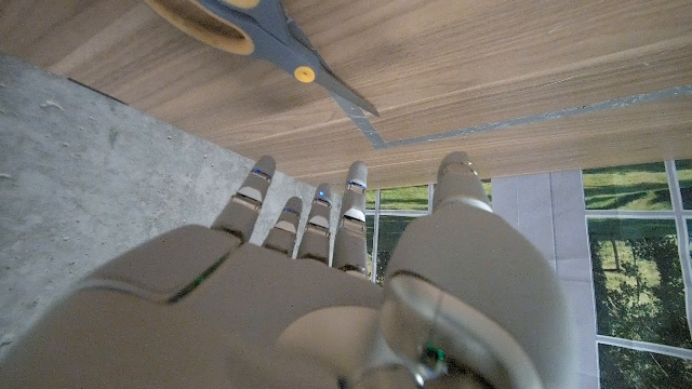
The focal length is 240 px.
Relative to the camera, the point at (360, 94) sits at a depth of 241mm.
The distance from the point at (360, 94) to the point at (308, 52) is 72mm.
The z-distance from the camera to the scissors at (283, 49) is 171mm.
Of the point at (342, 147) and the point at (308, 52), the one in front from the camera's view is the point at (308, 52).
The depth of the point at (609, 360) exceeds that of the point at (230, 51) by 229mm.
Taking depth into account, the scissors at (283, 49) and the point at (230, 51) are 41mm apart.
